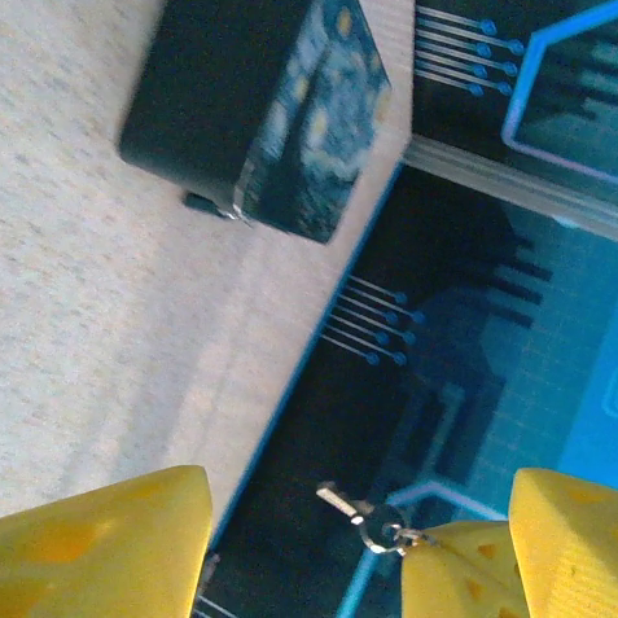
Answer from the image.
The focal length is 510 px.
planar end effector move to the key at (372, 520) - 0.004 m right / 0.051 m down
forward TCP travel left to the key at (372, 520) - 0.037 m
